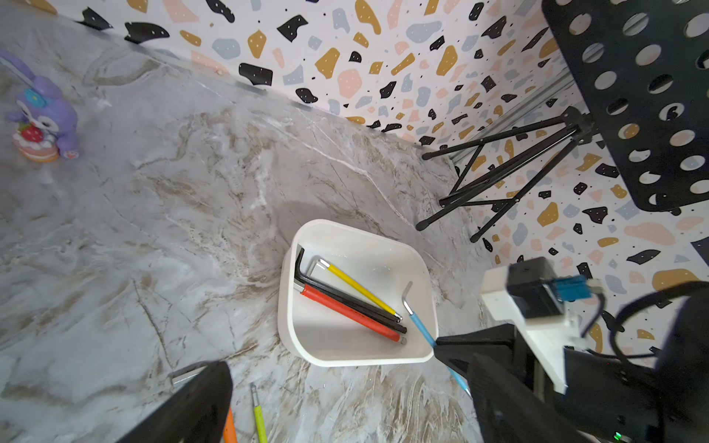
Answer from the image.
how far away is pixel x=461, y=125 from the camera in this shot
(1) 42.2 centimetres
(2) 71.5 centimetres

2

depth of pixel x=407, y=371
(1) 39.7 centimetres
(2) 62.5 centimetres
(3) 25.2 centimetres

1

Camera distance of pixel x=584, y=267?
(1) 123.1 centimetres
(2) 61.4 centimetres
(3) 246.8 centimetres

2

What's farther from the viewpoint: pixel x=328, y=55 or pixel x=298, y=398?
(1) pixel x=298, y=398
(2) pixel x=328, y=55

2

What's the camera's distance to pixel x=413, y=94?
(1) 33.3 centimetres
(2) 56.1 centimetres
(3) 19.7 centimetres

2

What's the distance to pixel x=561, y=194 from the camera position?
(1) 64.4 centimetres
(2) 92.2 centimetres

1

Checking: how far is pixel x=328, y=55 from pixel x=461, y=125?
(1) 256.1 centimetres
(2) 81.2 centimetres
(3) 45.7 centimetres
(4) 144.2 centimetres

3

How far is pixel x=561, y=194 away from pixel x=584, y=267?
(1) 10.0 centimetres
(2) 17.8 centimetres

2

